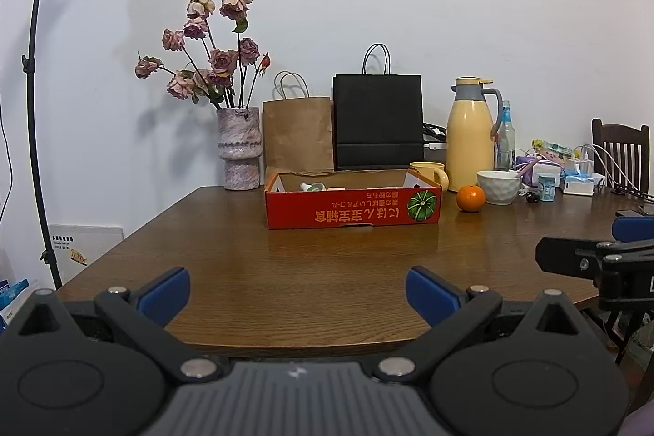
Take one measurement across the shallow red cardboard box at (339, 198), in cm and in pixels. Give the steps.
Physical span: about 32.7 cm
Edges: (265, 201), (441, 195)
Apparent span = sqrt((441 - 265)^2 + (201 - 195)^2) = 176 px
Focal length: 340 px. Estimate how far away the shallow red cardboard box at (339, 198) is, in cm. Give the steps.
Distance from the camera = focal length * physical span / apparent span = 340 * 32.7 / 176 = 63.2 cm
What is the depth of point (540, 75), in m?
0.980
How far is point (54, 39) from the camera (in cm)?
101.4
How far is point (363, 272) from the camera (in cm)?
43.4
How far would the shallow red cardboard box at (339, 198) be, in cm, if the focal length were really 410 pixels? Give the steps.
Distance from the camera = focal length * physical span / apparent span = 410 * 32.7 / 176 = 76.2 cm
